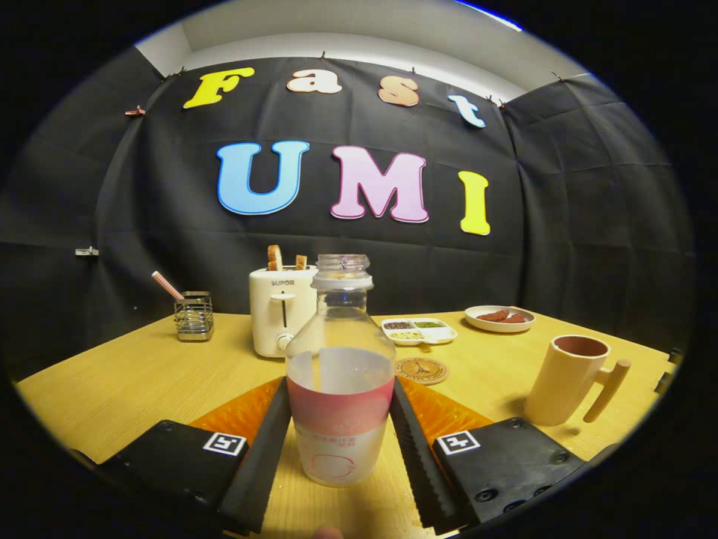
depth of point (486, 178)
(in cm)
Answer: 94.8 cm.
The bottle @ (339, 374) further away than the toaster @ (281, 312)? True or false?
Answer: False.
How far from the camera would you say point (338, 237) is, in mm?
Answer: It's about 757 mm away.
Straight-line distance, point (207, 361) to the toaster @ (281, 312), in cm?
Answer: Best guess: 16.1 cm.
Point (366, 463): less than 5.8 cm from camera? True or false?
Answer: False.
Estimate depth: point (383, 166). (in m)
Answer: It's 0.796 m away.
